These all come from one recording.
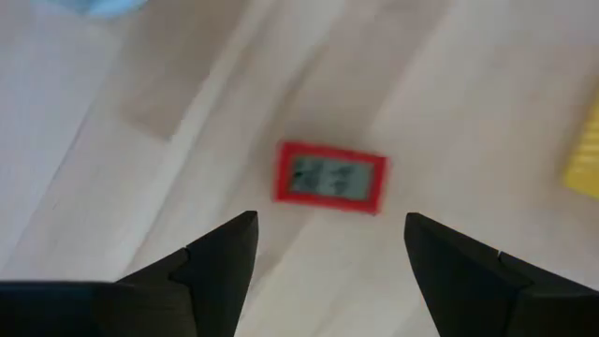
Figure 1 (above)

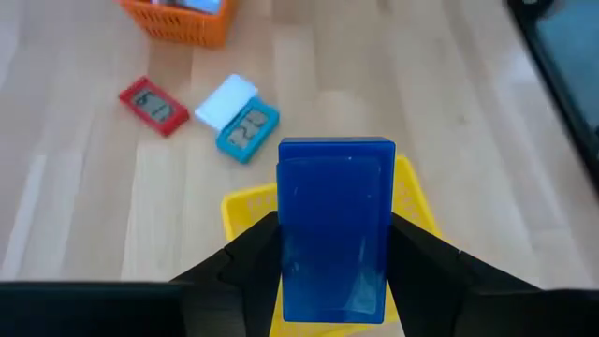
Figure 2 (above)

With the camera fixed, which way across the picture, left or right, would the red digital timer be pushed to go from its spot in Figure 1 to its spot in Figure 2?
left
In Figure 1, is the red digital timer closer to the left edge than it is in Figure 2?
no
